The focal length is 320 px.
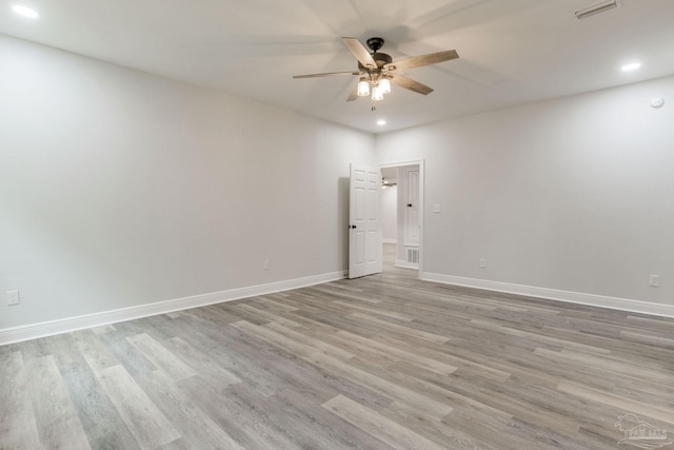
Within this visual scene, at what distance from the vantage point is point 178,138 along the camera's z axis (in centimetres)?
390

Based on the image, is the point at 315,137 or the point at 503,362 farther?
the point at 315,137

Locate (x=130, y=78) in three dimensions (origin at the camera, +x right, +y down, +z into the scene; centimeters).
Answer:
(-229, -162, 355)

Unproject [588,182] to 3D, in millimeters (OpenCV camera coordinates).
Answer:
(3333, -559, 4254)

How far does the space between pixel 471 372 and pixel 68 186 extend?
4.05m

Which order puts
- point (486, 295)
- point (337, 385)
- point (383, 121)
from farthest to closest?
point (383, 121), point (486, 295), point (337, 385)

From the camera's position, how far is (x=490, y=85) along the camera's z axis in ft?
13.2

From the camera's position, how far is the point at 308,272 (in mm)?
5348

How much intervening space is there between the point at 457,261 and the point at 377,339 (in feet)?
9.73

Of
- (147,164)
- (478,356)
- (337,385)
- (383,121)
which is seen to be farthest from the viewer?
(383,121)

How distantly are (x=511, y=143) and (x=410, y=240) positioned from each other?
10.1ft

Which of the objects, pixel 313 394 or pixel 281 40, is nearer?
pixel 313 394

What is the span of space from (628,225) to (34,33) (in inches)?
262

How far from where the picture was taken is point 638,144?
392 cm

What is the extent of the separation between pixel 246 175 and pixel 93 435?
11.1 ft

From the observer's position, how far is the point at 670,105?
3.73m

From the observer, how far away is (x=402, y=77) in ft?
9.71

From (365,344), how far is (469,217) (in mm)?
3303

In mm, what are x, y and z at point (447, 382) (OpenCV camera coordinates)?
(771, 1100, 2246)

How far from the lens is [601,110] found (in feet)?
13.6

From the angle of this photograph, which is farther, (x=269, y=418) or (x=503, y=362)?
(x=503, y=362)

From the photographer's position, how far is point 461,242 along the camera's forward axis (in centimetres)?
538

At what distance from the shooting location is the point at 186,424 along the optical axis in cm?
179
